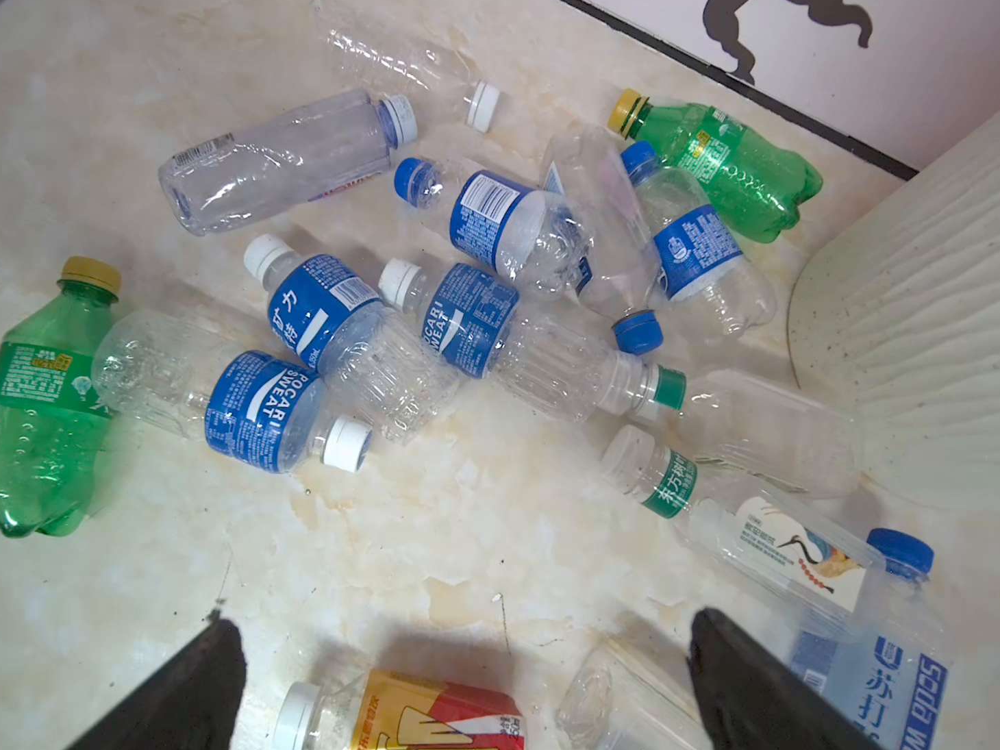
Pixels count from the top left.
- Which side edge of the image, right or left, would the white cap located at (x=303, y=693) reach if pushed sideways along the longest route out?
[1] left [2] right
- 2
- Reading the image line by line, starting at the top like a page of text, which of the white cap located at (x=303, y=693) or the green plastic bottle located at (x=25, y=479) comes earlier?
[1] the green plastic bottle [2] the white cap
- 1
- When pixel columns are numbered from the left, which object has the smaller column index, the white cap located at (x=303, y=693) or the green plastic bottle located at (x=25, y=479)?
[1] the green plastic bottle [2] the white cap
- 1
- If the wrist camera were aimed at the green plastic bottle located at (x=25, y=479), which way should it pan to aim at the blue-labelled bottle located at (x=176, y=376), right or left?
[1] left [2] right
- 2
